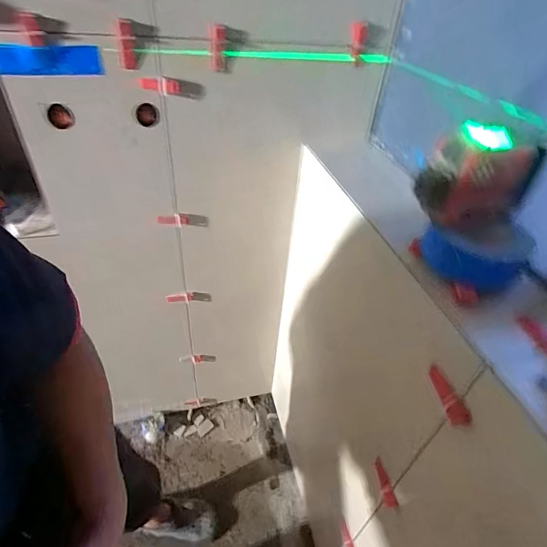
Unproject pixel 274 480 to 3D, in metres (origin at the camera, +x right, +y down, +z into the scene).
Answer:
(0.003, 0.702, 1.244)

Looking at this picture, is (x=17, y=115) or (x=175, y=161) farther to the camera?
(x=175, y=161)

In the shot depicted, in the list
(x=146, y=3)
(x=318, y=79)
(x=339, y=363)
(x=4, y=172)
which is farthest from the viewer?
(x=339, y=363)

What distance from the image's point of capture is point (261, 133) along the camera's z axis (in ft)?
2.523

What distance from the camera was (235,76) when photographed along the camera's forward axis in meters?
0.695

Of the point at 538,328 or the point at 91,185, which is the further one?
the point at 91,185

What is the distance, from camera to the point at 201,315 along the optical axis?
1091 mm

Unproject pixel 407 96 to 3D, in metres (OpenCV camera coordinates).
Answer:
(0.275, -0.363, 0.750)

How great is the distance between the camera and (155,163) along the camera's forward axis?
30.02 inches

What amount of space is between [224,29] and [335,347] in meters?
1.083

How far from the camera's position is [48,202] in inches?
30.60

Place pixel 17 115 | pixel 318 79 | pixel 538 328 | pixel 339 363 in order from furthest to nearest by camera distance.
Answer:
pixel 339 363 → pixel 318 79 → pixel 17 115 → pixel 538 328

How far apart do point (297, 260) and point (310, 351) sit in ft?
1.720

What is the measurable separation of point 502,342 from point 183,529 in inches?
43.96

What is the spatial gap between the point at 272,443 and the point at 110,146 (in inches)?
43.44

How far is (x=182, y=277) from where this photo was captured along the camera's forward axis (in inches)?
38.97

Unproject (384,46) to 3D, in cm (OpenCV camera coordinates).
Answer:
(21.9, -44.8, 72.4)

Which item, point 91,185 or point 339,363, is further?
point 339,363

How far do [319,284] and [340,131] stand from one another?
2.338 feet

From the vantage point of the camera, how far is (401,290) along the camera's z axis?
4.189 feet

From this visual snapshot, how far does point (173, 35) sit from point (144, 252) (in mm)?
479

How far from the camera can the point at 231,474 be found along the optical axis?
1268mm

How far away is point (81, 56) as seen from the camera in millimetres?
601
